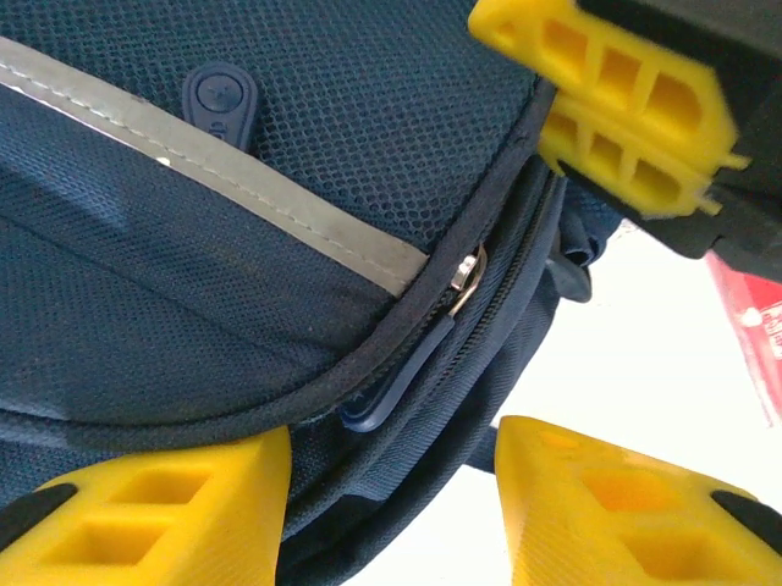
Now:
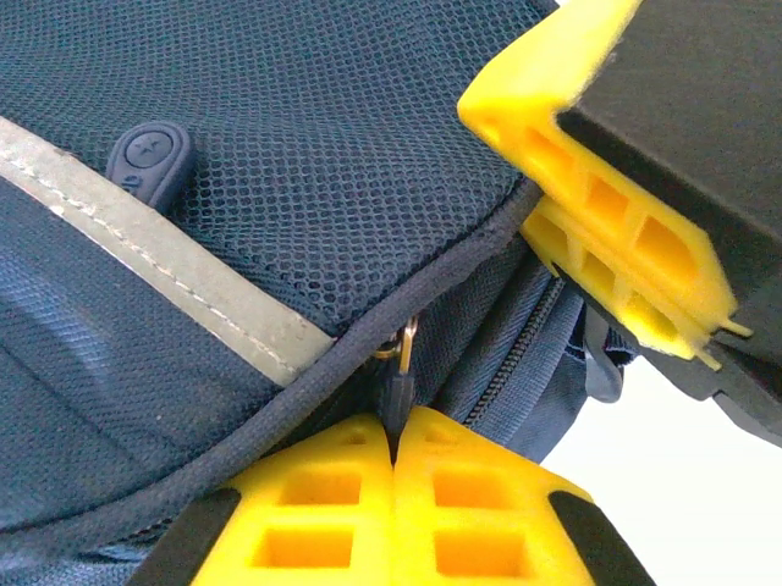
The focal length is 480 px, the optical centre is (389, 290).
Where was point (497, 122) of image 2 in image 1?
moved
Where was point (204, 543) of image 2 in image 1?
on the gripper
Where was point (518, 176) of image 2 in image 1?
moved
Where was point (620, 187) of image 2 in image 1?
moved
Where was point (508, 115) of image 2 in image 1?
moved
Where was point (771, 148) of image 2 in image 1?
out of view
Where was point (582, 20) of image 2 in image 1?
out of view
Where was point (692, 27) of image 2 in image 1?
out of view
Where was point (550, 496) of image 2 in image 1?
on the gripper
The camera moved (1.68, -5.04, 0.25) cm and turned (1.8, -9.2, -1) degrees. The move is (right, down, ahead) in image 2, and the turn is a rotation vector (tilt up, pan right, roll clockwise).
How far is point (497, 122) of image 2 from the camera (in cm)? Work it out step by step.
Same point in image 1: it moved, so can't triangulate
Depth ≈ 7.6 cm
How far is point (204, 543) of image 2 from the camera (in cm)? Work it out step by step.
Same point in image 1: it moves with the camera, so can't triangulate
Depth ≈ 5.3 cm
